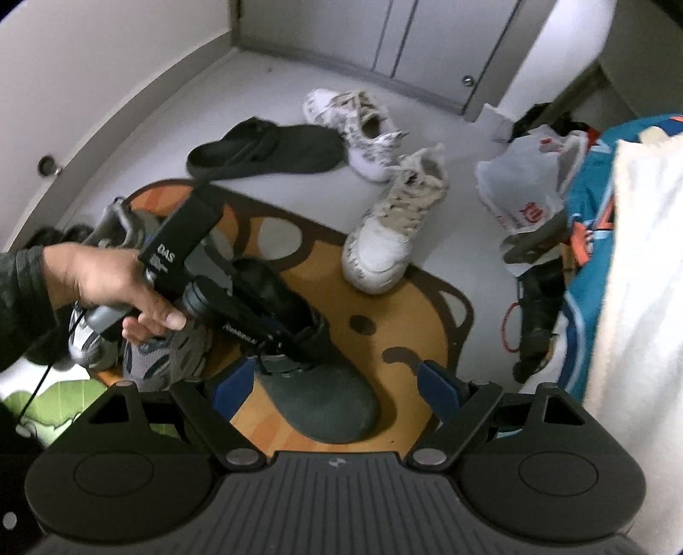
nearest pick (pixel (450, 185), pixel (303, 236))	pixel (303, 236)
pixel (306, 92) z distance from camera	0.678 m
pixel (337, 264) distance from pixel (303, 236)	0.075 m
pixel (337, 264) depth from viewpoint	0.508 m
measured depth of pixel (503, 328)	0.512 m
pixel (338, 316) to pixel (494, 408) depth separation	0.402 m
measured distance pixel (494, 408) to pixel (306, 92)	0.808 m
